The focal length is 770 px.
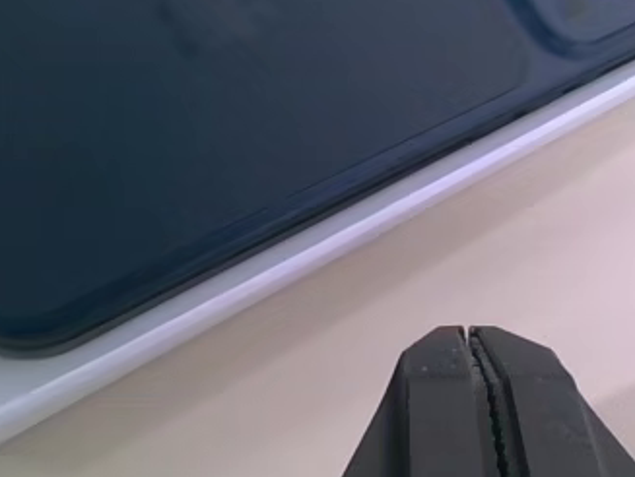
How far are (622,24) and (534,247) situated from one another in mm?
61

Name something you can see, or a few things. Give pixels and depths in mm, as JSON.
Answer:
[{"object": "dark navy phone", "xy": [177, 66], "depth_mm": 147}]

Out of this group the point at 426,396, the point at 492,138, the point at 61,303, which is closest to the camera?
the point at 426,396

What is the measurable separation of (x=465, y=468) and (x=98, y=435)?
87mm

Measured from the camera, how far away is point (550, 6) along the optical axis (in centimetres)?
17.9

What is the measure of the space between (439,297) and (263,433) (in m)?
0.05

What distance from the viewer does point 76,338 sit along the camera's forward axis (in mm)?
129

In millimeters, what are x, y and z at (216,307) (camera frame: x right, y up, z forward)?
(-18, -13, 142)

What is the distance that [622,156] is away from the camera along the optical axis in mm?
188

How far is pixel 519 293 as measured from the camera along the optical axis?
165 mm

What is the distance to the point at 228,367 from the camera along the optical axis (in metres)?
0.14

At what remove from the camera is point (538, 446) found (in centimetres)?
6.6

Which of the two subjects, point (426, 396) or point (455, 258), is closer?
point (426, 396)

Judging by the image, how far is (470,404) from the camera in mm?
73

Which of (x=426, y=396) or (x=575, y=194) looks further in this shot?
(x=575, y=194)

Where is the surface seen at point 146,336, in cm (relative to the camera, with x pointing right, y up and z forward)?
(-2.9, -1.7, 13.5)

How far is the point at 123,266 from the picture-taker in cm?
13.1
